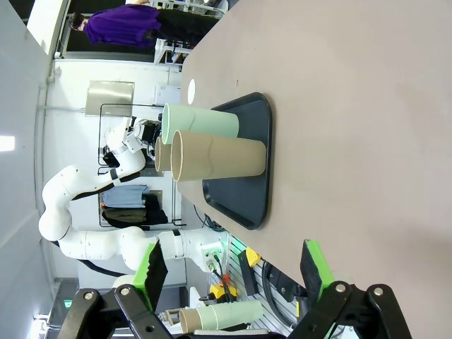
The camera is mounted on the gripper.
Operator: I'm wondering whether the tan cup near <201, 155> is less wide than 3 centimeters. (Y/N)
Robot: N
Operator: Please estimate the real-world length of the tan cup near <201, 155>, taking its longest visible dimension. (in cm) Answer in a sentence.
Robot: The object referred to as the tan cup near <201, 155> is roughly 16.9 centimeters long.
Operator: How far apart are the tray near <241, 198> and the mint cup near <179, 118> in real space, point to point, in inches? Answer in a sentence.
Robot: The vector from the tray near <241, 198> to the mint cup near <179, 118> has a length of 8.2 inches.
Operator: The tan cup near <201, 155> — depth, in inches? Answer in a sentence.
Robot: From the lens, the tan cup near <201, 155> is about 15.4 inches away.
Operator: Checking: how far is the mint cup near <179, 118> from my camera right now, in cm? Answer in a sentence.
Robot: The range from the camera to the mint cup near <179, 118> is 48.5 centimeters.
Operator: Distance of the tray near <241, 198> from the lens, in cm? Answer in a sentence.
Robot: The distance between the lens and the tray near <241, 198> is 54.4 centimeters.
